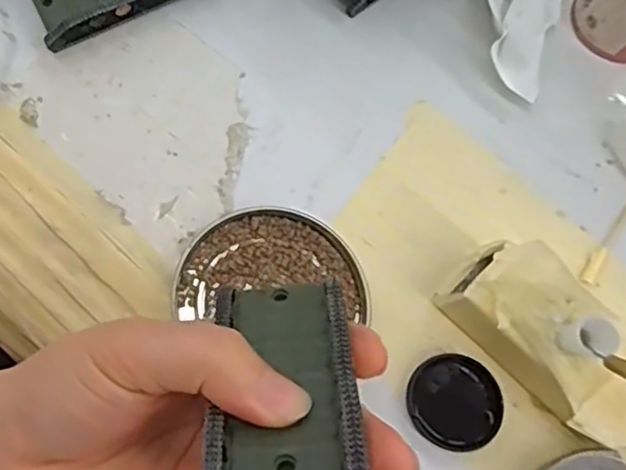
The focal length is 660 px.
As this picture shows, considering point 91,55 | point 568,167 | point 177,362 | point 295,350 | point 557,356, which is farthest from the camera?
point 568,167

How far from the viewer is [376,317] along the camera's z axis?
0.292 m

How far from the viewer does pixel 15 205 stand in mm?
267

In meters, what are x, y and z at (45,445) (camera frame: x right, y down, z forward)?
(-0.084, 0.066, 0.202)

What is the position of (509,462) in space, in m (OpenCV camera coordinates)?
(0.074, 0.087, 0.290)

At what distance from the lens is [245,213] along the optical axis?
0.944 feet

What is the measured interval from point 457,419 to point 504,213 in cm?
9.0

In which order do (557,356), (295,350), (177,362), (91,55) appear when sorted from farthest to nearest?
(91,55) → (557,356) → (295,350) → (177,362)

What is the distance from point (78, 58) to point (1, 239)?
9.4 centimetres

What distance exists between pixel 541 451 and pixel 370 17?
20.2cm

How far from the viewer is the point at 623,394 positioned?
0.268 metres

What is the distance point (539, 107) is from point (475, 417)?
0.476ft

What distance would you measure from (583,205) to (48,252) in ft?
0.772

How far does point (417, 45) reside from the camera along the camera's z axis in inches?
12.89

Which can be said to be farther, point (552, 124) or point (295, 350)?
point (552, 124)

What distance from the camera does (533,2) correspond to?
31.6cm

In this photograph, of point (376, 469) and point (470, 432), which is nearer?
point (376, 469)

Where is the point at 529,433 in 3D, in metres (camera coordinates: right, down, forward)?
(0.082, 0.077, 0.293)

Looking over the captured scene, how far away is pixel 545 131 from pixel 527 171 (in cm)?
2.2

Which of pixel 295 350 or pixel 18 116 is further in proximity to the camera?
pixel 18 116

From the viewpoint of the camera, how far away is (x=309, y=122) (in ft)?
1.007

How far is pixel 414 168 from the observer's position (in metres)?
0.309

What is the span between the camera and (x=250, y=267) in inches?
11.22
